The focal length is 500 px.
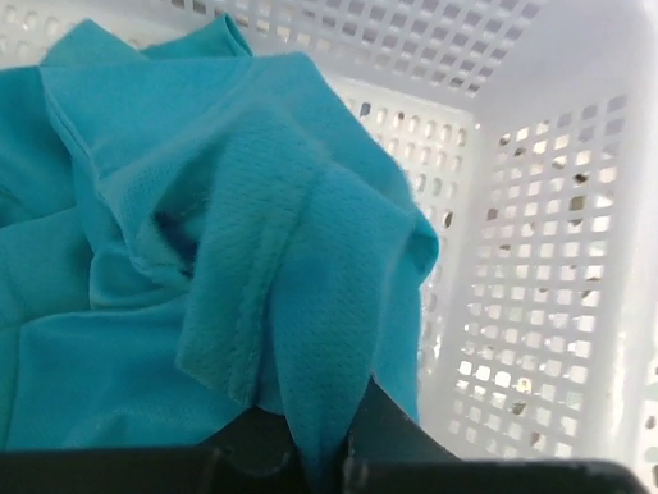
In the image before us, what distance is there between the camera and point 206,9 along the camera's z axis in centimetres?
25.6

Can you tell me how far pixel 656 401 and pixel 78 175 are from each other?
332 mm

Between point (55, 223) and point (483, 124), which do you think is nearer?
point (55, 223)

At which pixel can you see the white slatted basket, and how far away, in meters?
(562, 211), 0.209 meters

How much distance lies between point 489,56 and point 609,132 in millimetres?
73

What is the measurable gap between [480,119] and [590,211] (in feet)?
0.326

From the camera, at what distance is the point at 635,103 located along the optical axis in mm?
188

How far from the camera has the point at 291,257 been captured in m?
0.096

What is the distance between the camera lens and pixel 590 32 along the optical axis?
7.90 inches

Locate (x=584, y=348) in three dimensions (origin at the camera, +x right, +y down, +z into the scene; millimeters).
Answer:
(99, 40, 185)

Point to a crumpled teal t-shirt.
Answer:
(191, 250)

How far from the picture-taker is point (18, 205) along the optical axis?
0.222m

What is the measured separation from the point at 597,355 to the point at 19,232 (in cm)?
22.8

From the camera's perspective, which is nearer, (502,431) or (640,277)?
(640,277)

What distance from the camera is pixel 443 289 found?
0.270 meters

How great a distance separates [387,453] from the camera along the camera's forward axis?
0.033 metres

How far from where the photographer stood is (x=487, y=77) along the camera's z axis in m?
0.254

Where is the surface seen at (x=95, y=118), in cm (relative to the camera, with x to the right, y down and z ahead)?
(-8.3, -4.6, 18.5)
